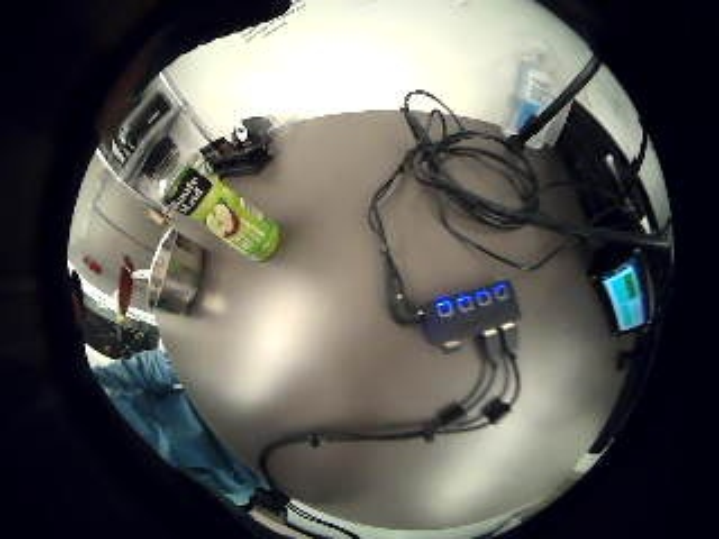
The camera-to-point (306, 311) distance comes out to eighteen centimetres.
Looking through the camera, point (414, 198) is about twenty centimetres away.
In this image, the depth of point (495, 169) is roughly nineteen centimetres.
